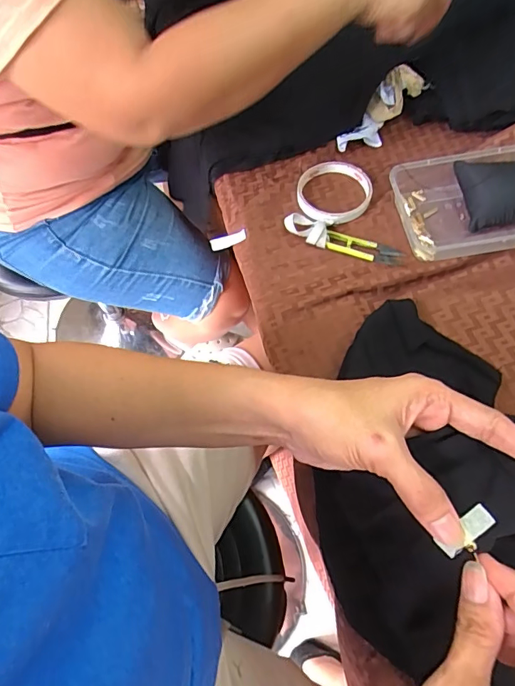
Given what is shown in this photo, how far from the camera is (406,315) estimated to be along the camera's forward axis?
0.456 meters

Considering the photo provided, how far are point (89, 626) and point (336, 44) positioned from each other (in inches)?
21.84

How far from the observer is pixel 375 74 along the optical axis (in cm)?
52.9

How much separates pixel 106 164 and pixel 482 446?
2.003 ft

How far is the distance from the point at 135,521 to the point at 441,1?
21.40 inches

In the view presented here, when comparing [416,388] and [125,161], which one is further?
[125,161]

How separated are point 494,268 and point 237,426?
0.360 metres

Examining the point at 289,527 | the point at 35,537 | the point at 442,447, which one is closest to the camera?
the point at 35,537

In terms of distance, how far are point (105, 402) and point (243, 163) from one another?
0.353m

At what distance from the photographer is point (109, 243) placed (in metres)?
0.667

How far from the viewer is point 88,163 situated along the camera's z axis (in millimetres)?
625

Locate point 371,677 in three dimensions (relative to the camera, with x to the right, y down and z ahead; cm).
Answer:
(9.0, 26.3, 35.0)

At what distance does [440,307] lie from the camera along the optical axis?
0.475 m

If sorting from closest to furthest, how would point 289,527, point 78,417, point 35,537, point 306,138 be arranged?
point 35,537 → point 78,417 → point 306,138 → point 289,527

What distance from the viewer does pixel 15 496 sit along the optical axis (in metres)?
0.241

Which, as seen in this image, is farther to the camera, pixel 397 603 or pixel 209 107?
pixel 209 107

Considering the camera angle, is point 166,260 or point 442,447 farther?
point 166,260

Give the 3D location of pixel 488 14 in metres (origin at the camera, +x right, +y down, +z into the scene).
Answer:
(0.270, -0.384, 0.521)

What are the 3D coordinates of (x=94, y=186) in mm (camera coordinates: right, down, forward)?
(-241, -233, 662)

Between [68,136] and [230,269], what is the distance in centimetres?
30.0

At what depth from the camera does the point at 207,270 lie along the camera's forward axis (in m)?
0.724

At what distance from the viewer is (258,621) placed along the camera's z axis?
0.523 meters

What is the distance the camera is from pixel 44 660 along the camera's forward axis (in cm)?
22.8
